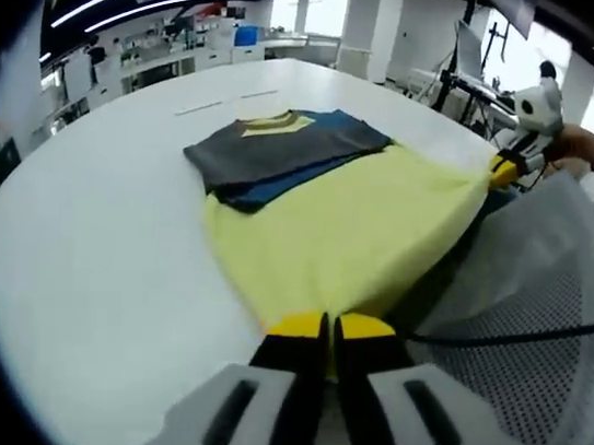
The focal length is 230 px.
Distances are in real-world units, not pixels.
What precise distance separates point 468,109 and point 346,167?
1891 mm

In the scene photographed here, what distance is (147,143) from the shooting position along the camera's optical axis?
37.8cm

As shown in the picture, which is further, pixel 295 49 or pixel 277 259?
pixel 295 49

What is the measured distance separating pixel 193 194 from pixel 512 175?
43.0 centimetres

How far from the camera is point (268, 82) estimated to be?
665 mm

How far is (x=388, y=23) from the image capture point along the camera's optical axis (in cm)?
291.5

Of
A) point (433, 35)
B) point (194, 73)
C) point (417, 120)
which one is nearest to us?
point (417, 120)

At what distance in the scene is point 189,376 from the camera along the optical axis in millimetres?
141

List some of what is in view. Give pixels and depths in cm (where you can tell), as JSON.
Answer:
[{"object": "windows", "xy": [514, 51]}, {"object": "white table", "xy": [88, 232]}, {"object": "yellow garment", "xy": [339, 232], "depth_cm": 20.4}]

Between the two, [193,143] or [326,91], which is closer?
[193,143]

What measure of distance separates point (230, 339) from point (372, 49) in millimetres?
4724

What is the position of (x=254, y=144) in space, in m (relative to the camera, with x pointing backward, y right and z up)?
(-0.338, -0.068, 0.118)

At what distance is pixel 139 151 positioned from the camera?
1.183ft

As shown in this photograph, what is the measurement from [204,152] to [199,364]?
29.1 centimetres

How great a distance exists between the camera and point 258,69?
0.83 meters

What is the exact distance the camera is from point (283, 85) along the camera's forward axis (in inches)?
25.12

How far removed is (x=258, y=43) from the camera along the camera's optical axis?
87.51 inches

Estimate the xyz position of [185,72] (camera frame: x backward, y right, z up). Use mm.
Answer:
(-2131, -1434, 1774)
